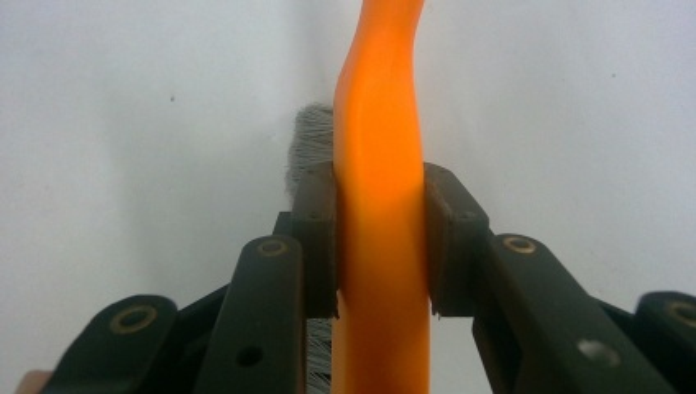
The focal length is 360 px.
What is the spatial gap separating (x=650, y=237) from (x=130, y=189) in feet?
0.762

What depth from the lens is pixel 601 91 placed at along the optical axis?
0.561 ft

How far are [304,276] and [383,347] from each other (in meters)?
0.030

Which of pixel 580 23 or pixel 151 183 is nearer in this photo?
pixel 151 183

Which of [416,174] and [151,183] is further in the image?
[151,183]

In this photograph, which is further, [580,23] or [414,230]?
[580,23]

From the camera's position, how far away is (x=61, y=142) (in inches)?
5.90

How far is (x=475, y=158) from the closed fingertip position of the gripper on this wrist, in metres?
0.074

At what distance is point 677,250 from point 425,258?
15.3cm

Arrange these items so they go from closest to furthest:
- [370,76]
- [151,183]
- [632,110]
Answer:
[370,76] → [151,183] → [632,110]

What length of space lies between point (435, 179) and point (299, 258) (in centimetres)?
4.3

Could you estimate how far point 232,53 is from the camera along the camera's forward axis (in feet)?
0.526

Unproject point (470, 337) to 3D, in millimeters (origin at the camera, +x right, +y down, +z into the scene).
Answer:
(52, 60, 151)

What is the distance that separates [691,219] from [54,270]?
0.280 metres

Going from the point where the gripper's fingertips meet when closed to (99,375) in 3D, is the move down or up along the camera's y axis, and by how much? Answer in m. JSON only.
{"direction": "down", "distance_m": 0.018}

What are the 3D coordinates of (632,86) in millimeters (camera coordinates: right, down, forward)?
(139, -54, 173)

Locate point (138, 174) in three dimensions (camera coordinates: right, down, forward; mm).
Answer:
(-88, -9, 150)

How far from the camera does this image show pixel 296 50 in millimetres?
162

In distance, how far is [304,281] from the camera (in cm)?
6.7

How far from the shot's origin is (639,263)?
0.527 feet

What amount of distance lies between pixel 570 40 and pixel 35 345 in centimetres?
27.0

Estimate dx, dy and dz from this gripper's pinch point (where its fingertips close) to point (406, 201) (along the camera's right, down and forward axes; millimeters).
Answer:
(5, -5, -26)

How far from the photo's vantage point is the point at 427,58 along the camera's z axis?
0.167m

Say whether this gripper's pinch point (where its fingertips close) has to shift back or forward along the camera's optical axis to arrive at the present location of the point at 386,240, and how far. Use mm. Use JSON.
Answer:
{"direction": "back", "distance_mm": 27}

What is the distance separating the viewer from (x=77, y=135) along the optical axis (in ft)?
0.495

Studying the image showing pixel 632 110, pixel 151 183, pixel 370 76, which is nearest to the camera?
pixel 370 76

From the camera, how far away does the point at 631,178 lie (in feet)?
0.545
